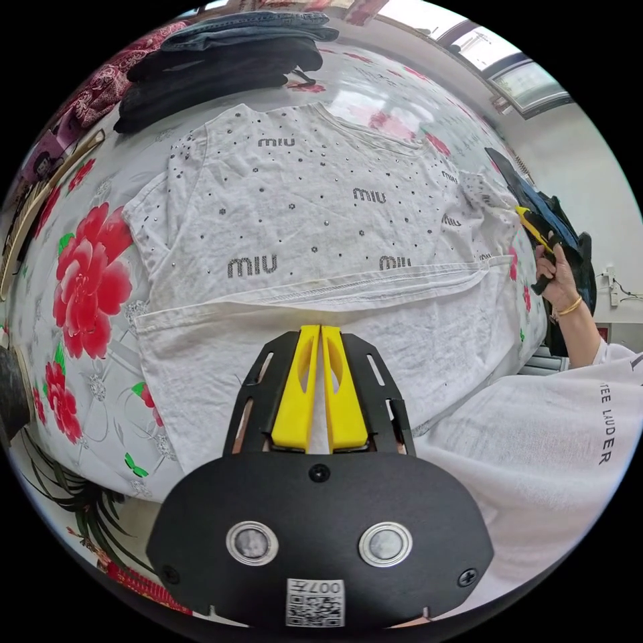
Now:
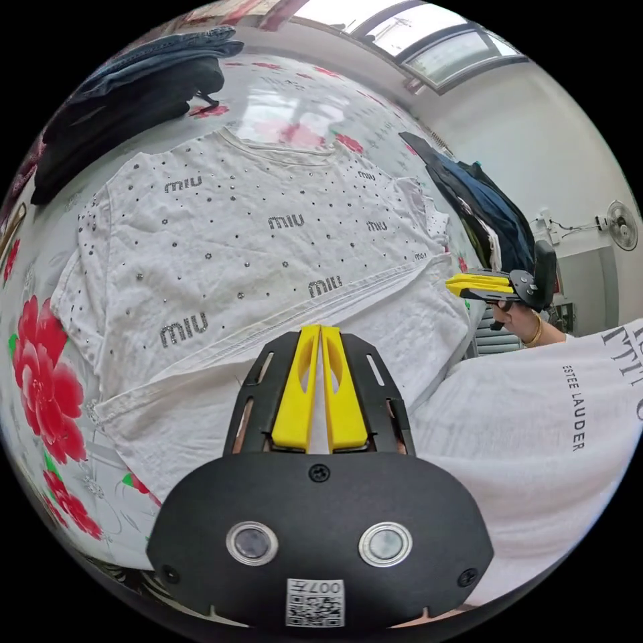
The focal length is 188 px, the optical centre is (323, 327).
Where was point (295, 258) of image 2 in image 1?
[372, 230]
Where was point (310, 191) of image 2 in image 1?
[395, 176]
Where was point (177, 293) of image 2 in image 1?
[255, 232]
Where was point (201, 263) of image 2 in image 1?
[284, 211]
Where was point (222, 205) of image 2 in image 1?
[312, 167]
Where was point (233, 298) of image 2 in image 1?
[307, 249]
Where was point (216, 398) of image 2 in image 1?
[264, 337]
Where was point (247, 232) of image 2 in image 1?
[332, 195]
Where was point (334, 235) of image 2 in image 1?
[412, 220]
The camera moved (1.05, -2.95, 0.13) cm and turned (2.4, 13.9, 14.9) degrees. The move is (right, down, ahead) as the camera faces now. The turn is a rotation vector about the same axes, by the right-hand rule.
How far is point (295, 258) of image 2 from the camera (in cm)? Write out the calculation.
Match in image 1: (372, 230)
Lens distortion: too large to triangulate
Depth by eye ≈ 20.5 cm
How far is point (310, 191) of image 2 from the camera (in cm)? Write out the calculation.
Match in image 1: (395, 176)
Lens distortion: too large to triangulate
Depth by eye ≈ 22.9 cm
